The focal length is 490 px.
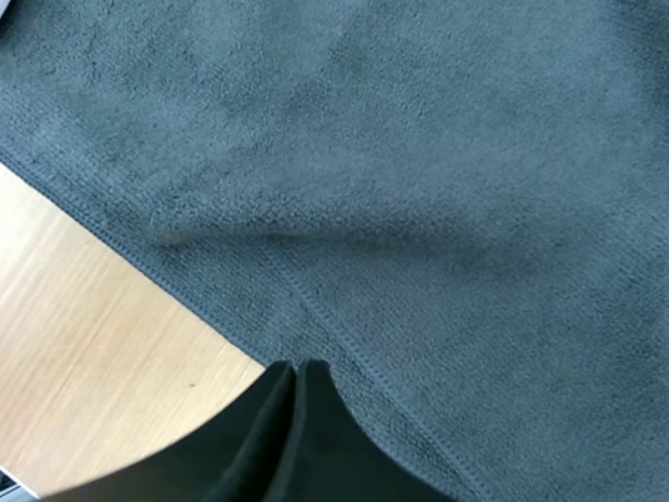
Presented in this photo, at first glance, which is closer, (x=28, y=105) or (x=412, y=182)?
(x=412, y=182)

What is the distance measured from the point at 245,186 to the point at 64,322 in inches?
3.90

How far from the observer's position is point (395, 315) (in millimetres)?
192

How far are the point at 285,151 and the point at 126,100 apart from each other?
76mm

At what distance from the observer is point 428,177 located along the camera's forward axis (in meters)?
0.189

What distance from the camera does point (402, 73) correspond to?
7.97 inches

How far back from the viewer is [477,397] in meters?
0.184

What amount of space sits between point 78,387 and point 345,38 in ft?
0.612

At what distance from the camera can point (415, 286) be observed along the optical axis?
193 millimetres

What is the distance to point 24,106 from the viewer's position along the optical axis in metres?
0.214

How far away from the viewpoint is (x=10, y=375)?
0.211 meters

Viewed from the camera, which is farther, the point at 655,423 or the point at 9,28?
the point at 9,28

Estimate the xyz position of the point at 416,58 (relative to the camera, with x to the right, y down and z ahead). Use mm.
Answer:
(35, -81, 202)

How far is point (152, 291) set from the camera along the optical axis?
20.7cm

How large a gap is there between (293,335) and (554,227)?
0.111 metres

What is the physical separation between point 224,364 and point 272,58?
13.1 cm

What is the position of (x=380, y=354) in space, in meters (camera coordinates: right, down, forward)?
(0.018, 0.040, 0.189)

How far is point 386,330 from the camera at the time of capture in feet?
0.626

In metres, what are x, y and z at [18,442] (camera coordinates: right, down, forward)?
(-0.133, 0.081, 0.207)

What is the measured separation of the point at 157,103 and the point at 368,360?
5.59 inches

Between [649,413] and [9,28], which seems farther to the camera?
[9,28]
